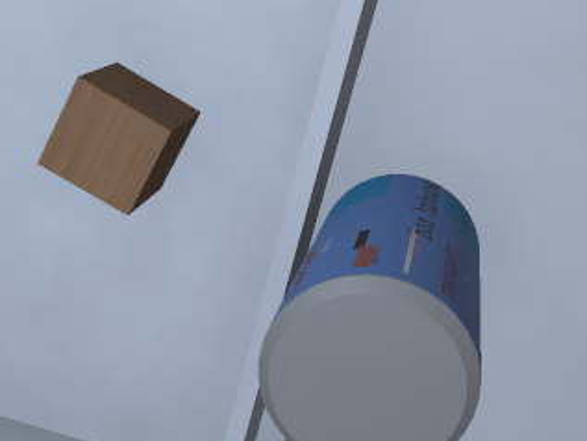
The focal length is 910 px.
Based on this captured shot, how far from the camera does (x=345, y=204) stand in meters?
0.343

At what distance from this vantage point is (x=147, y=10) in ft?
1.191

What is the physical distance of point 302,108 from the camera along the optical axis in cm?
36.3

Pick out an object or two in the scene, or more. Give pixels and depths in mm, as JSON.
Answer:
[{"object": "can", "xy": [380, 332], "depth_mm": 256}, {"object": "cube", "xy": [117, 136], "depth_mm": 341}]

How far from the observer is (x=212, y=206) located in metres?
0.383

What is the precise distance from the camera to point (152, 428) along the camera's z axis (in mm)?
421

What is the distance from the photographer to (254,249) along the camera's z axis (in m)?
0.385
